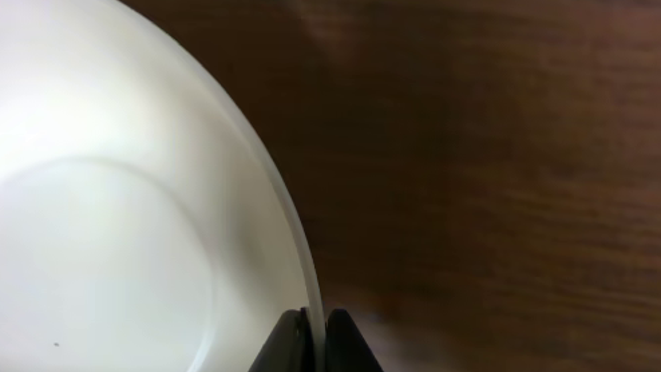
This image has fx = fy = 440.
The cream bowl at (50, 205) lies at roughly thirteen centimetres from the camera.
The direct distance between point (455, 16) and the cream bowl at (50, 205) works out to fifteen centimetres.
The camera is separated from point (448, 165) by fourteen centimetres.
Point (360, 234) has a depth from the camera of fourteen centimetres.
